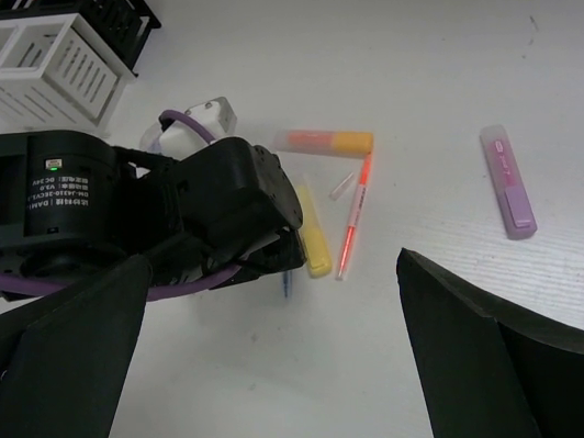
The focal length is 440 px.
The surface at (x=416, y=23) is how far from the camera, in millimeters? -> That's 532 mm.
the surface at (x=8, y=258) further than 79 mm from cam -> yes
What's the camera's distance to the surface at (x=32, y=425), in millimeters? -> Roughly 82 mm.
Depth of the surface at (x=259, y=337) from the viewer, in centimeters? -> The surface at (x=259, y=337) sits about 43.5 cm away.
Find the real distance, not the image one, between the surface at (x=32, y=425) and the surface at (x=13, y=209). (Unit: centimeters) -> Around 14.9 cm, point to point.
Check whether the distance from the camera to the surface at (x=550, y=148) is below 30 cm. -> no
